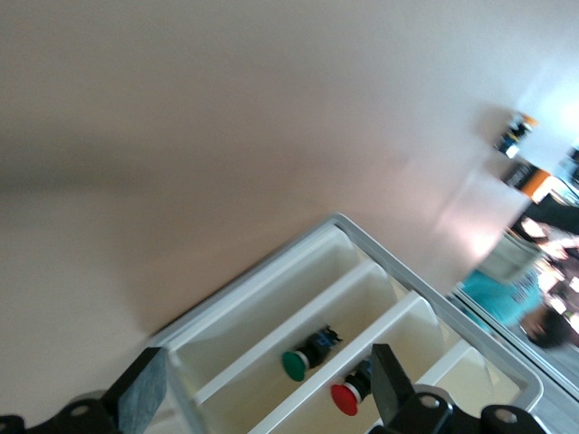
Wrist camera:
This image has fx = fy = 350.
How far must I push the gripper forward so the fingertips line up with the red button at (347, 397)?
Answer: 8.3 in
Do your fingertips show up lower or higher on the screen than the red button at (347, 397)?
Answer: higher
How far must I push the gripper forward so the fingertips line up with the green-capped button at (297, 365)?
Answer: 9.9 in
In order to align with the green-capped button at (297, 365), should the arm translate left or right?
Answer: right
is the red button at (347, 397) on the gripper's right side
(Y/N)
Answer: Y
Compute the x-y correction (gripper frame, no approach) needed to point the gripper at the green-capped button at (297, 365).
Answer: 0.6 in to the right, then 5.4 in down
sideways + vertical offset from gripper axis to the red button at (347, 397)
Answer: 2.8 in to the right, then 6.0 in down
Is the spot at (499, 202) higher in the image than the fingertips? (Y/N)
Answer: Y
